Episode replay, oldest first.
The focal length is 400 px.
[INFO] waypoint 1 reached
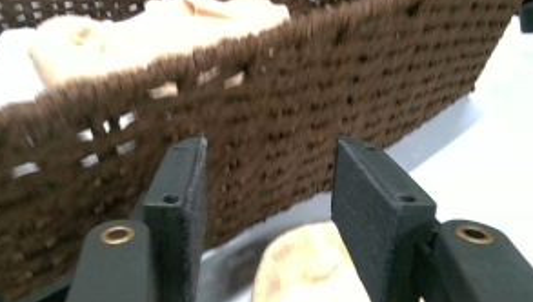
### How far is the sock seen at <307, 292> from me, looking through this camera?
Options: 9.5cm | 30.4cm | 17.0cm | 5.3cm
17.0cm

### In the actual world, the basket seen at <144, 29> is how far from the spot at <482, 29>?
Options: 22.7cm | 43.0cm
22.7cm

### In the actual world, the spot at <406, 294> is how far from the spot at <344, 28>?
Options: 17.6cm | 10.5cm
10.5cm

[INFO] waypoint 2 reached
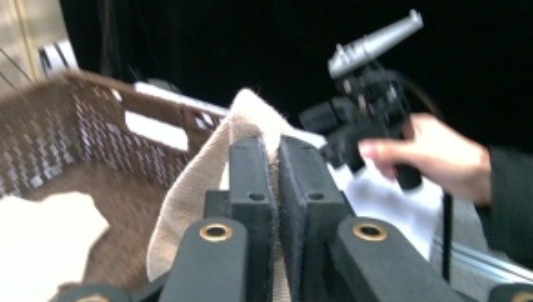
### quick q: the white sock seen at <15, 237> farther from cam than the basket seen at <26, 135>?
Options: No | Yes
No

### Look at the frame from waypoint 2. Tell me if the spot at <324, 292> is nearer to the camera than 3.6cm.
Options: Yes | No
No

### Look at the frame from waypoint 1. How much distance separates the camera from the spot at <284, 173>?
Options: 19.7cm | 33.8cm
19.7cm

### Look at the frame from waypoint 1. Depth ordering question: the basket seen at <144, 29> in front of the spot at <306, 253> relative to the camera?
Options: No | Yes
No

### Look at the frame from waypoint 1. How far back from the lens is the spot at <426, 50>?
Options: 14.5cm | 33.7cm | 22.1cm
22.1cm

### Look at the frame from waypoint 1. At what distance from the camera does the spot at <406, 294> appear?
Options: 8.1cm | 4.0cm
8.1cm

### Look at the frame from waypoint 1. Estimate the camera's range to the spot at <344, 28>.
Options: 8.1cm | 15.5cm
15.5cm

